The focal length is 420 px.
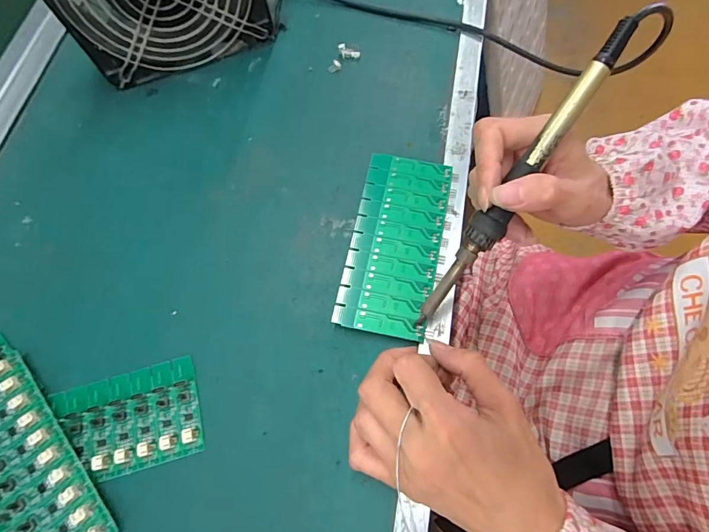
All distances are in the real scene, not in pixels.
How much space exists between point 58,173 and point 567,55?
1490 mm

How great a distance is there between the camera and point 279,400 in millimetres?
274

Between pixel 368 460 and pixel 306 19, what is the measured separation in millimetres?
387

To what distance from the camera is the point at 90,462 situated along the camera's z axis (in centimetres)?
26.7

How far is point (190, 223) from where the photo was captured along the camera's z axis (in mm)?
337

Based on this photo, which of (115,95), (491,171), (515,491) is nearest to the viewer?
(515,491)

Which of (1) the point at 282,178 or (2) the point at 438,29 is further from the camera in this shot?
(2) the point at 438,29

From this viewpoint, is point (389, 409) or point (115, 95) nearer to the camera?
point (389, 409)

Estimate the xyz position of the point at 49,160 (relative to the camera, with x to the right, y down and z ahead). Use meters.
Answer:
(-0.252, -0.086, 0.370)

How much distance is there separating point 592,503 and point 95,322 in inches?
15.80

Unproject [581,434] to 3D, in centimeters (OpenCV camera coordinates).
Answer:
(19.0, 14.1, 33.3)

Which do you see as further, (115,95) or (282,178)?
(115,95)

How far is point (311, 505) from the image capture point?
0.817 ft

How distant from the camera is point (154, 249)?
0.329m

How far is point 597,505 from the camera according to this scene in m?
0.313

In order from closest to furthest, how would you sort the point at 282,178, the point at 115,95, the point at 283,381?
the point at 283,381 < the point at 282,178 < the point at 115,95

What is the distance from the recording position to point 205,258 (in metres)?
0.321

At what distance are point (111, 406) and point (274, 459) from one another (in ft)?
0.371

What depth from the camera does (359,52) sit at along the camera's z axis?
1.262ft

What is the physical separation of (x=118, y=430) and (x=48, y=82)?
31.9 centimetres

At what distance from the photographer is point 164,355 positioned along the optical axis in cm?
29.2

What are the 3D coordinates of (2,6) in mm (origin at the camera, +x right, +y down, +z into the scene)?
(-349, -257, 454)

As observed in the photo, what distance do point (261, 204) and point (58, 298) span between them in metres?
0.159
